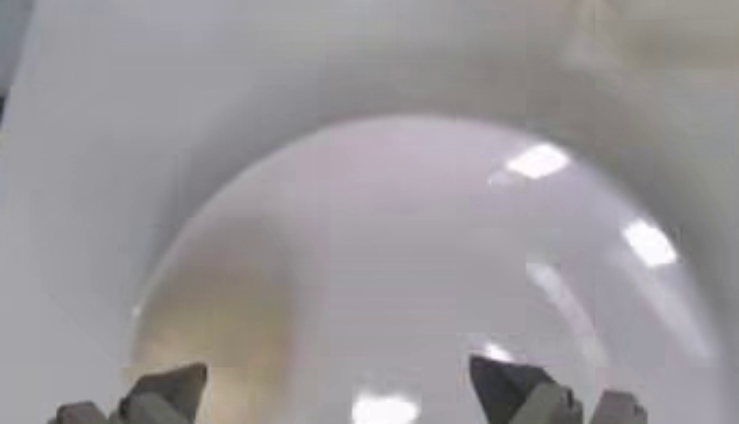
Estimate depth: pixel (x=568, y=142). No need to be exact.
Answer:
That's 0.40 m.
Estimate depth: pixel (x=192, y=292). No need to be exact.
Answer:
That's 0.37 m.
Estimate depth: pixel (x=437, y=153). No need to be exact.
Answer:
That's 0.37 m.
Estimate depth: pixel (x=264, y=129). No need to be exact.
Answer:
That's 0.39 m.
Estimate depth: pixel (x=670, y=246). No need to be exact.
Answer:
That's 0.37 m.
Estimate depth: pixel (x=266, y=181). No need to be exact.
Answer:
That's 0.36 m.
